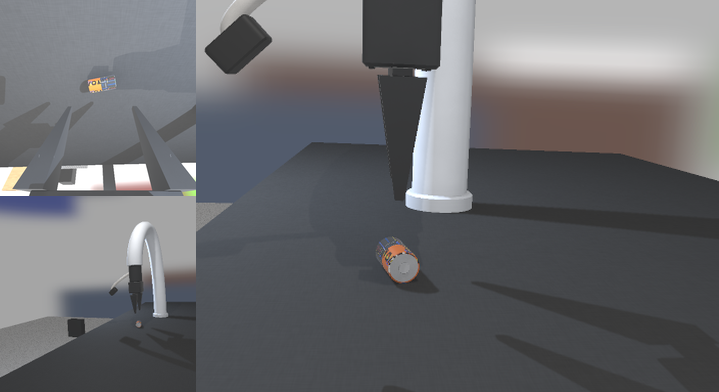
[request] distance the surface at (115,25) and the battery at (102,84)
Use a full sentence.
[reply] The actual distance between the surface at (115,25) and the battery at (102,84) is close to 3.5 inches.
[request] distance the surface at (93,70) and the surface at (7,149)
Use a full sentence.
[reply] The actual distance between the surface at (93,70) and the surface at (7,149) is close to 21.5 inches.
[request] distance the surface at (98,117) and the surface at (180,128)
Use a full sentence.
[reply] The actual distance between the surface at (98,117) and the surface at (180,128) is close to 11.8 inches.
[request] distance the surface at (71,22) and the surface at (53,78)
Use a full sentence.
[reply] The actual distance between the surface at (71,22) and the surface at (53,78) is close to 4.1 inches.
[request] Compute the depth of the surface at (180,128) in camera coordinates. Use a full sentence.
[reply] From the lens, the surface at (180,128) is about 13.6 inches away.
